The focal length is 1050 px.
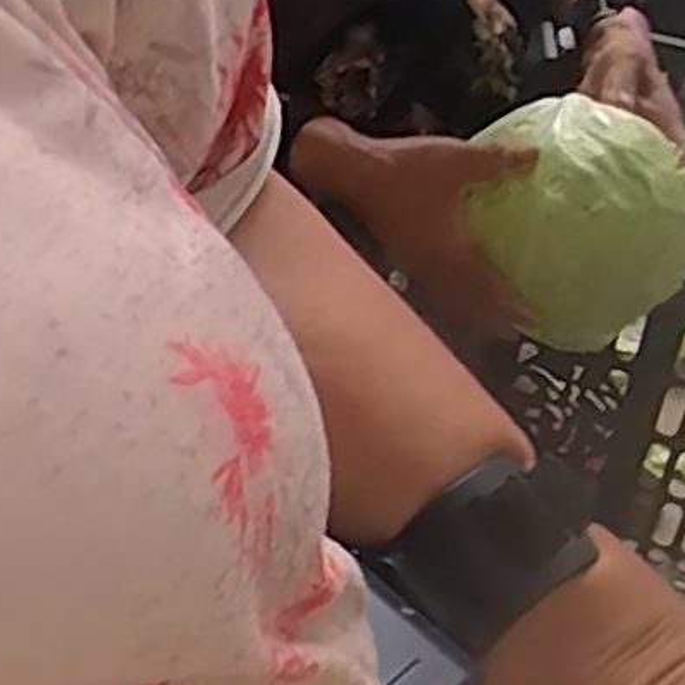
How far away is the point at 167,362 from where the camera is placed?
0.129 m

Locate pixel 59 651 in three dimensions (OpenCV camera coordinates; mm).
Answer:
(-31, 34, 114)

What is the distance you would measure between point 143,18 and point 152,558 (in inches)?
5.21

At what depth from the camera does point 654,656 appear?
259 millimetres

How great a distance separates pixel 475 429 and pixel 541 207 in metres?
0.401

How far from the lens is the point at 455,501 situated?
10.35 inches

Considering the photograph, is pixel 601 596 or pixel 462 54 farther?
pixel 462 54

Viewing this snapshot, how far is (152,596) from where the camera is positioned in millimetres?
123

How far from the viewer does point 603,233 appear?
2.134 ft

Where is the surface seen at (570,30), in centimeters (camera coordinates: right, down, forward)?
(18.2, -25.0, 86.2)

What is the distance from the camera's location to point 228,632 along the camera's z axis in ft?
0.448

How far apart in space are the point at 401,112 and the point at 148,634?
2.607ft

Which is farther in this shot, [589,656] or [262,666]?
[589,656]

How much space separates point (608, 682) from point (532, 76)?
689 millimetres

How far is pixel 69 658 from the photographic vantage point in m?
0.115

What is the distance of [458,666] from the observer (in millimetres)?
233

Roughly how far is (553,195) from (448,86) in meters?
0.240

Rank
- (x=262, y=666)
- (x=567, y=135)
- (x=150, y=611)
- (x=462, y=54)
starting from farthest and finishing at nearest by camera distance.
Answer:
1. (x=462, y=54)
2. (x=567, y=135)
3. (x=262, y=666)
4. (x=150, y=611)

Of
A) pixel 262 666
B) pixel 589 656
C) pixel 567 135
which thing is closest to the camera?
pixel 262 666

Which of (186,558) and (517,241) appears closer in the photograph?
(186,558)

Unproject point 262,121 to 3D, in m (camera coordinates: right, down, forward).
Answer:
(-0.021, -0.056, 0.270)

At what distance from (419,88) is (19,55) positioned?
755mm

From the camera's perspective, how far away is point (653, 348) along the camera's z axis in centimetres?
86.9
